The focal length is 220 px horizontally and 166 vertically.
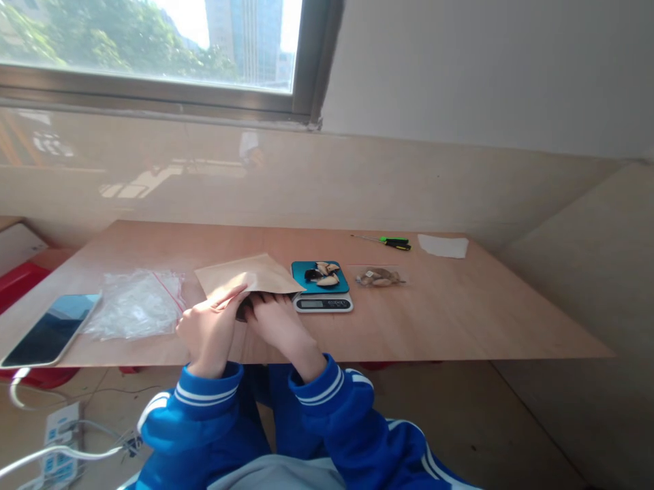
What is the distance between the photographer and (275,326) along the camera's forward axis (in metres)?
0.287

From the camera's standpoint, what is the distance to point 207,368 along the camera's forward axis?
0.219 meters

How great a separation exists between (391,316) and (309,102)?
649mm

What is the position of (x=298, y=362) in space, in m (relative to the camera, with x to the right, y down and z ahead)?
(-0.036, 0.192, 0.261)

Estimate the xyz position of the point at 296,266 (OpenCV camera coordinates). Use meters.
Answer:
(-0.083, 0.076, 0.553)

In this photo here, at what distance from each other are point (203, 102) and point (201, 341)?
604 mm

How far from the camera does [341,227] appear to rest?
0.776m

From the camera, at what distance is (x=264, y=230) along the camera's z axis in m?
0.699

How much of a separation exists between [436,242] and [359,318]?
1.624 ft

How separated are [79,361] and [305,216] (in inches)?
25.79

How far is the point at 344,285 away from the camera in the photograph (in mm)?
525

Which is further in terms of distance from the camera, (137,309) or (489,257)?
(489,257)

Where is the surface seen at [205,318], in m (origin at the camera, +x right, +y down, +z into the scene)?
(-0.148, 0.119, 0.242)

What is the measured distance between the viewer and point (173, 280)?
1.452 feet

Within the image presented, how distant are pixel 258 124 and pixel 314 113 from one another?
13.3 centimetres

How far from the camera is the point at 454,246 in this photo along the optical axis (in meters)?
0.816

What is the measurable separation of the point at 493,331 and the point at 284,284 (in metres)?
0.491

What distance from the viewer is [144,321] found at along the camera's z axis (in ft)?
1.150

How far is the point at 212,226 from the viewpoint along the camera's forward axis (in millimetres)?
662
